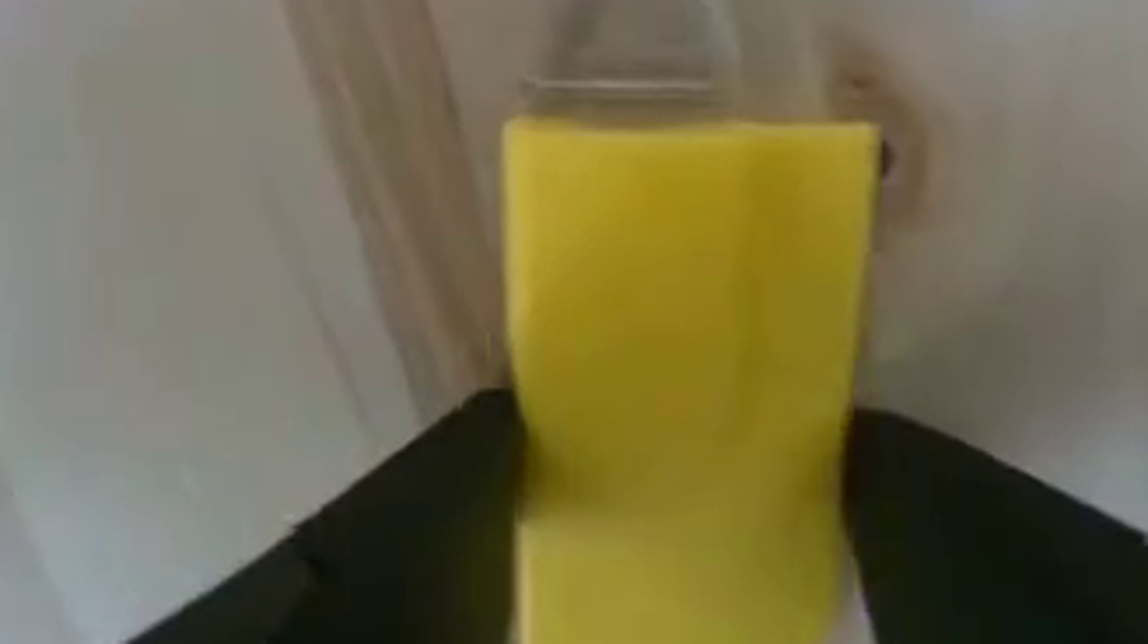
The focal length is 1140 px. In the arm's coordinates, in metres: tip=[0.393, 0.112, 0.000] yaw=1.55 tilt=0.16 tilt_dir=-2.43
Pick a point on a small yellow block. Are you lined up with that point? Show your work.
Small yellow block: pixel (680, 344)
Spot straight below the gripper: (688, 443)
Gap right in the picture ≈ 0.000 m
Gap up in the picture ≈ 0.014 m
Picture right, in the arm's axes = (cos(yaw), sin(yaw)) = (cos(1.55), sin(1.55)) = (0.021, 1.000)
Picture up, in the arm's axes = (-sin(yaw), cos(yaw)) = (-1.000, 0.021)
Move = gap right * picture right + gap up * picture up = 0.000 * (0.021, 1.000) + 0.014 * (-1.000, 0.021) = (-0.014, 0.000) m
Target = tip + move = (0.393, 0.112) + (-0.014, 0.000) = (0.379, 0.112) m
Length of the move = sqrt((-0.014)^2 + 0.000^2) = 0.014 m
Lined up (within 0.02 m)? 0.014 < 0.02, so yes
